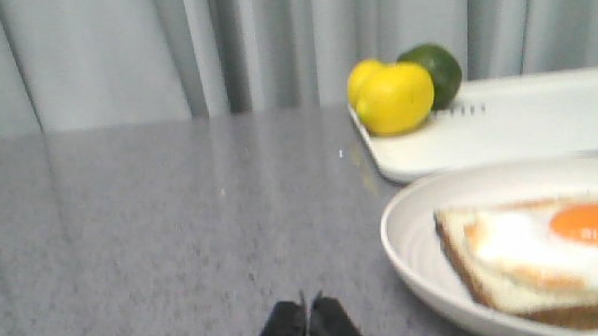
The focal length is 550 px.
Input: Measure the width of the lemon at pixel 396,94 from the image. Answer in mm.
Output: 73 mm.
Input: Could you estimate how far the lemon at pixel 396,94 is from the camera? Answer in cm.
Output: 50.1 cm.
